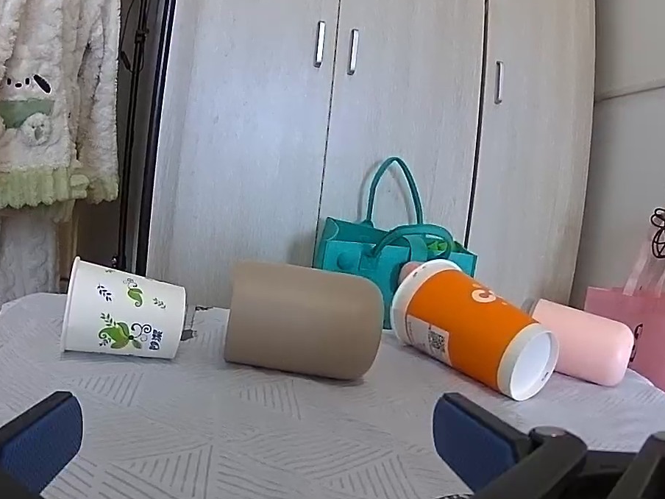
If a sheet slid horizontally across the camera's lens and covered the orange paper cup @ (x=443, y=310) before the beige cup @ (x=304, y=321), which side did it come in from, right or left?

right

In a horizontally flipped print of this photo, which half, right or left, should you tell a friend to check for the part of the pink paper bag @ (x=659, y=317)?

left

